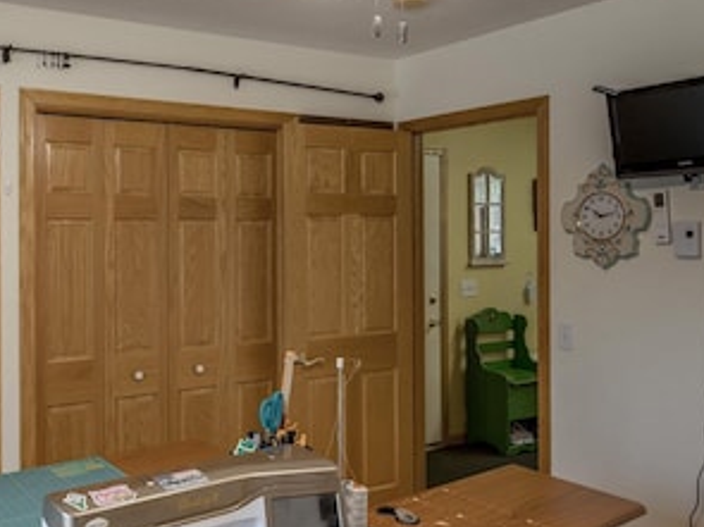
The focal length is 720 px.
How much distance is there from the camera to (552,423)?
10.7ft

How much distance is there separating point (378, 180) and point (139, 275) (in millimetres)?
1294

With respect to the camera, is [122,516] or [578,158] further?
[578,158]

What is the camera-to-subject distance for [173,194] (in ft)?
10.2

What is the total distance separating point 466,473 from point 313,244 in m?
2.15

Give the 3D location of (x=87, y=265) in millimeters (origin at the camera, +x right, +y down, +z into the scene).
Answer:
(-1096, 8, 2831)

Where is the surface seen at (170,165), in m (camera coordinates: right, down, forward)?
(-0.80, -0.43, 3.09)

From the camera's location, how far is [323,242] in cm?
342

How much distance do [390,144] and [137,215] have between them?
53.2 inches

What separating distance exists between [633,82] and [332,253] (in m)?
1.37

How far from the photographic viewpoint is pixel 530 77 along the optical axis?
331cm

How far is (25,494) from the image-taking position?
1.70 metres

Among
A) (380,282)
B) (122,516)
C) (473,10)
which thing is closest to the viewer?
(122,516)

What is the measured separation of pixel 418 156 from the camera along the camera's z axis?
391 cm

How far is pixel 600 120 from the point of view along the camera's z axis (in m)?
3.09

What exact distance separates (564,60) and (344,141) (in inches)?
38.0

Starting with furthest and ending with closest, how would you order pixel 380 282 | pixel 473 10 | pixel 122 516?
pixel 380 282
pixel 473 10
pixel 122 516

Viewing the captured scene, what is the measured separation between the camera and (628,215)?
3.00 m

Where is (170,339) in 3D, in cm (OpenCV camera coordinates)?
(-80, 34, 308)

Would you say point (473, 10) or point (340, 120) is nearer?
point (473, 10)

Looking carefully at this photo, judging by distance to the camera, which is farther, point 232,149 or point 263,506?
point 232,149

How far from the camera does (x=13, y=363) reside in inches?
101

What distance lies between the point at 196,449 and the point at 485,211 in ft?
12.1
